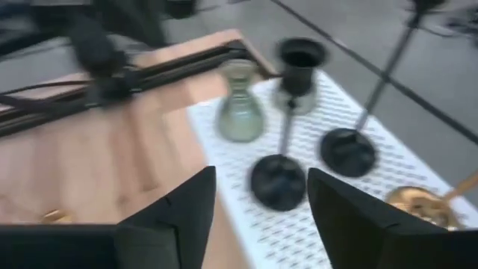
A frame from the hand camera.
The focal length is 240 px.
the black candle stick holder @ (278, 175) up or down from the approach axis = down
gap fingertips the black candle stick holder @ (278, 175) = 5.8 inches
